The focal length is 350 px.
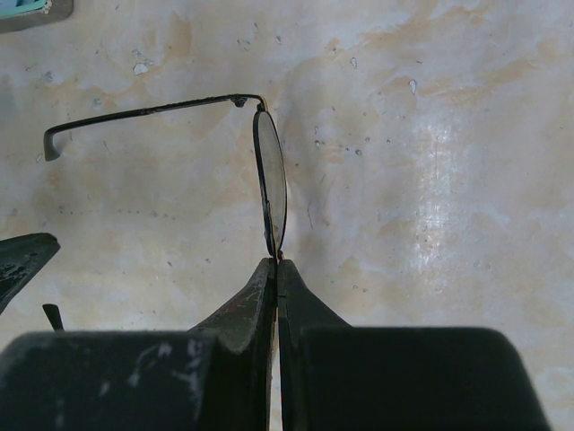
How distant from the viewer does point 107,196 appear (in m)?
0.207

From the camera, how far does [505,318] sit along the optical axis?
18.8 centimetres

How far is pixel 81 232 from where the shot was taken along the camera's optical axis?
21.6cm

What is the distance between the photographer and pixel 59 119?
0.199 meters

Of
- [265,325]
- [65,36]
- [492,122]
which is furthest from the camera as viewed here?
[65,36]

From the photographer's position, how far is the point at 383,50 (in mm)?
163

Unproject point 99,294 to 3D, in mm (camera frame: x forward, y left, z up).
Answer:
(227, 122, -50)

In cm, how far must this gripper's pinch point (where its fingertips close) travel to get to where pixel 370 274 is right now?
6.7

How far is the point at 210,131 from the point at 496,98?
0.140m

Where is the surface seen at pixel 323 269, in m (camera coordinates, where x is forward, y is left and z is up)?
(0.197, -0.020, -0.029)

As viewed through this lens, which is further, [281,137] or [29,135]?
[29,135]

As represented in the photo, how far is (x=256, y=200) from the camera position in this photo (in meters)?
0.193

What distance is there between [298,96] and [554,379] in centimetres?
20.7

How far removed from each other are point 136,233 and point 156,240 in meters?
0.013

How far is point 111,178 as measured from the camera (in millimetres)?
203

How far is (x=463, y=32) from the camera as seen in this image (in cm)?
15.6

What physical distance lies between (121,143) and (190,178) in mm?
44

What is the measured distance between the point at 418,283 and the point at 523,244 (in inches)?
2.16

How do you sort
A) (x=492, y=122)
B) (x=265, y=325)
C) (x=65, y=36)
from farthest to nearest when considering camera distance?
(x=65, y=36), (x=492, y=122), (x=265, y=325)

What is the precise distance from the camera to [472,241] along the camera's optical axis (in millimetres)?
180

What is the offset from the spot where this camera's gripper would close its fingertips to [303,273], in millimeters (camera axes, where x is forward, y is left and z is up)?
(51, -13, -11)

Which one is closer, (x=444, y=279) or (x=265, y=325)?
(x=265, y=325)

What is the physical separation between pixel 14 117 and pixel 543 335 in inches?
12.65

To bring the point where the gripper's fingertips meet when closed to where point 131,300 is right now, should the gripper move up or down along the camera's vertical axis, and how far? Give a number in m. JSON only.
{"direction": "down", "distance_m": 0.032}

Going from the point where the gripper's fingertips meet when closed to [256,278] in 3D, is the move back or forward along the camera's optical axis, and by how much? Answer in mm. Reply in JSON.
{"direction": "back", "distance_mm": 34}

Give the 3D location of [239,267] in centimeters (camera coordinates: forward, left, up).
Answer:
(20.5, 2.8, -2.8)
